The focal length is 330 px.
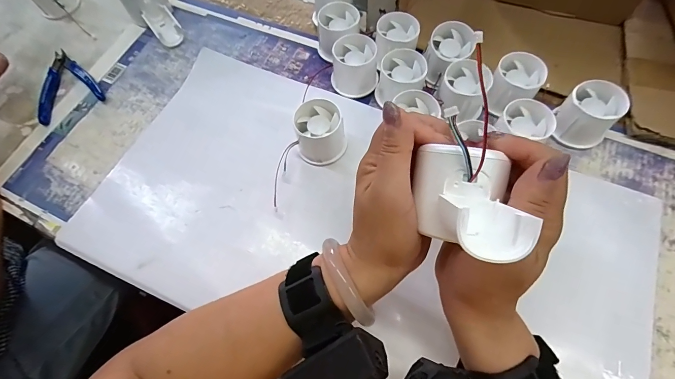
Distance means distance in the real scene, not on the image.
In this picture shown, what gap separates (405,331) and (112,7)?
0.586 meters

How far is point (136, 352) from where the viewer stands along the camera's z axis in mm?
248

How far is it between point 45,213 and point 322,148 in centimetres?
31.2

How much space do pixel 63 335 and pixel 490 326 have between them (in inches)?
23.44

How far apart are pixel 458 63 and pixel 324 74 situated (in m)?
0.164

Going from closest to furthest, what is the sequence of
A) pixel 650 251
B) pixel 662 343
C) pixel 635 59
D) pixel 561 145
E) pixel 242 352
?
1. pixel 242 352
2. pixel 662 343
3. pixel 650 251
4. pixel 561 145
5. pixel 635 59

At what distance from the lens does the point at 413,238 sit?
20.9 cm

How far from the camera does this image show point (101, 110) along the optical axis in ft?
1.383

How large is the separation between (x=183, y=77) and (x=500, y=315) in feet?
1.469

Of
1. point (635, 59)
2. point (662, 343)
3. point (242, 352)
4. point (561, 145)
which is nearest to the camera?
point (242, 352)

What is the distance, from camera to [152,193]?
367 millimetres

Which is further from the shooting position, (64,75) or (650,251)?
(64,75)

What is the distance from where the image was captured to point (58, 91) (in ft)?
1.410

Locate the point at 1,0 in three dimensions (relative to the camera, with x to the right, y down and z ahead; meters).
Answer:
(-0.530, -0.298, 0.517)

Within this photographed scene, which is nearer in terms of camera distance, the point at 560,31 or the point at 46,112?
the point at 46,112

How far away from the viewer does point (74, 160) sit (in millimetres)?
388

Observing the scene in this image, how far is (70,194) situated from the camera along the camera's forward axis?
0.369 m

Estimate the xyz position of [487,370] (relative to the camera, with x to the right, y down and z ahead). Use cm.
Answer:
(9.6, 11.5, 20.9)

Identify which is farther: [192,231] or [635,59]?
[635,59]

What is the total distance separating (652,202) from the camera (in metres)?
0.335

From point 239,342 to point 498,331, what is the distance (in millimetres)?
178

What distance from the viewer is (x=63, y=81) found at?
0.441 metres

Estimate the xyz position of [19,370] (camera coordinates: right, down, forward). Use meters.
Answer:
(-0.443, 0.253, 0.457)
